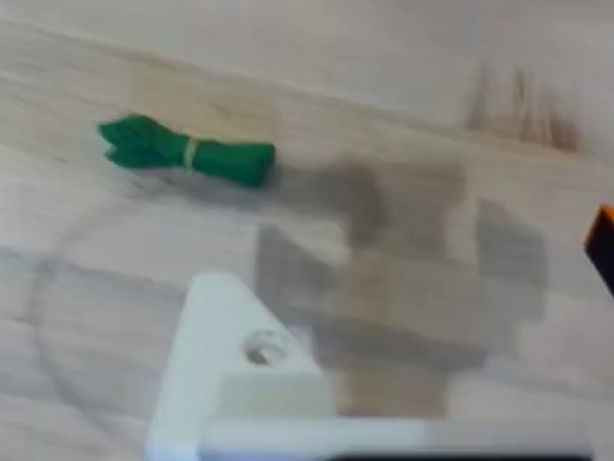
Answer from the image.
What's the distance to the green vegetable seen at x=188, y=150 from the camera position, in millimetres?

350 millimetres.

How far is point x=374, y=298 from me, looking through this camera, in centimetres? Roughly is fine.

35 centimetres.

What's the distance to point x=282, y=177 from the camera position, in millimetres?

355 millimetres.

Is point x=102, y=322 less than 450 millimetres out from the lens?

Yes.

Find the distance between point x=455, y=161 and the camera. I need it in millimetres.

355 millimetres.

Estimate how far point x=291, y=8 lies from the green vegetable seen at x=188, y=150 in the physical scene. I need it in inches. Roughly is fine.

5 inches.

